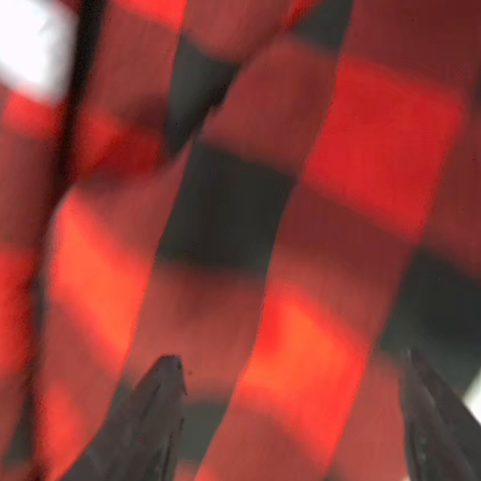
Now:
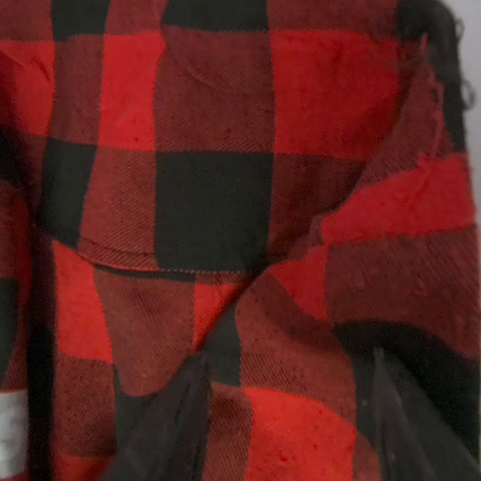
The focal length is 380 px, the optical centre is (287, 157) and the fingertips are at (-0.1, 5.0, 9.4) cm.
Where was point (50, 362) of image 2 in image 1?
[106, 9]
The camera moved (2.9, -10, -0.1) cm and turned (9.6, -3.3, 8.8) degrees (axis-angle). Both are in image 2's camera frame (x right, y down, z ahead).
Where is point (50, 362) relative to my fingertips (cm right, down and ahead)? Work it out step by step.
Match in image 1: (106, 9)
Lens distortion: small
Corrected for the turn = (106, 9) rotated by (-9.6, 3.3, -8.8) degrees = (125, 106)
Parallax in y = 106 - 362 = -256 px
Pixels from centre = 106 - 157 = -51 px
Depth = (focal length * move down - pixels from centre * move ahead) / parallax = (380 * (-10) - (-51) * (-0.1)) / (-256) = (-3800 - 5.1) / (-256) = -3805.1 / (-256) = 14.9 cm
Right of the camera ~ -9.3 cm
Down from the camera ~ 7.6 cm
Offset = (right, down, depth) - fingertips = (-9.3, 7.6, 14.9) - (-0.1, 5.0, 9.4) = (-9.2, 2.6, 5.5) cm
Between the fingers? no
